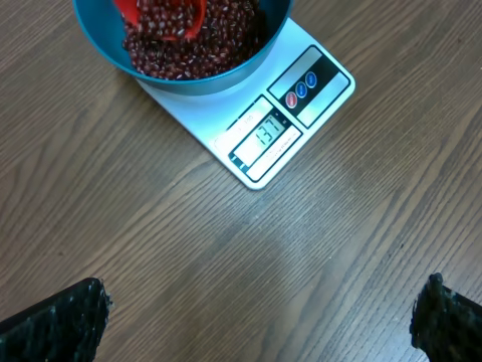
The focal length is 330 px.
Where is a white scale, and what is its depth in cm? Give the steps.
Location: (255, 121)
Edge pixels: (198, 139), (301, 29)
Apparent size = √((301 − 198)² + (139 − 29)²) = 151 px
Physical size ≈ 15.0 cm
Depth = focal length × physical size ÷ apparent size = 330 × 15.0 ÷ 151 = 32.8 cm
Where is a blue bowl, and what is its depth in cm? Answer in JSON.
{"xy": [107, 28], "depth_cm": 26.8}
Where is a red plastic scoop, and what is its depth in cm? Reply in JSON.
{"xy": [161, 16], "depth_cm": 26.1}
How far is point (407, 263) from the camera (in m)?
0.316
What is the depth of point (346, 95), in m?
0.324
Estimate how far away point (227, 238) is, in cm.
31.5
